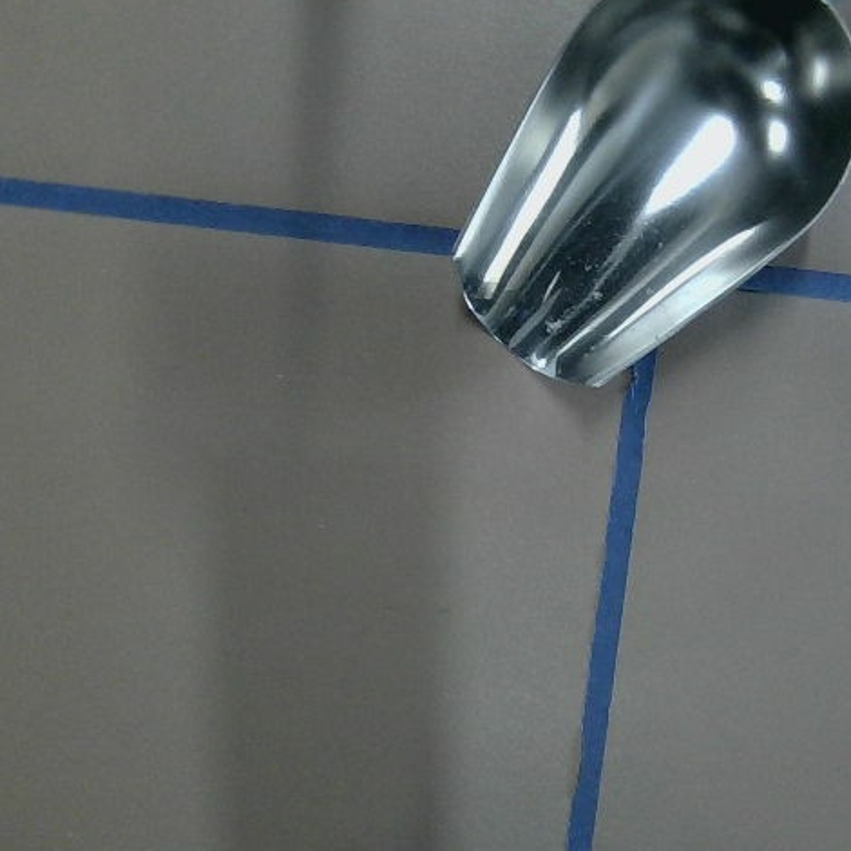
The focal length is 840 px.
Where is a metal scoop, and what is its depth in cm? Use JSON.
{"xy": [663, 163], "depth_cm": 28.3}
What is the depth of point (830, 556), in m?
0.314
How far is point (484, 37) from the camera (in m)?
0.298
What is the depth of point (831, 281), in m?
0.304
